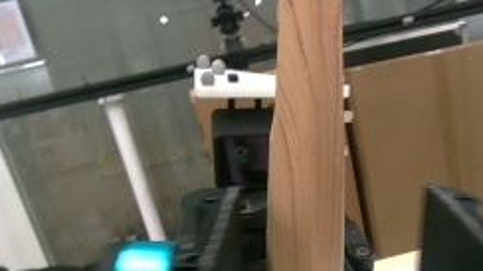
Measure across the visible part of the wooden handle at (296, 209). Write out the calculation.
Real size ≈ 1.7 cm
Edges: (267, 209), (343, 211)
Size in the image = √((343 − 267)² + (211 − 209)²) = 76 px
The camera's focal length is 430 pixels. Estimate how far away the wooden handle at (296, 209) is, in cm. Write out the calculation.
Distance from the camera = focal length × real size / size in the image = 430 × 1.7 / 76 = 9.6 cm
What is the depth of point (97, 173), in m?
2.394
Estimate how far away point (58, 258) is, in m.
2.480
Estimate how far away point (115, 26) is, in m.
2.356
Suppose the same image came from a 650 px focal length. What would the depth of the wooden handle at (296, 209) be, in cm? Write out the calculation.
Distance from the camera = focal length × real size / size in the image = 650 × 1.7 / 76 = 14.5 cm
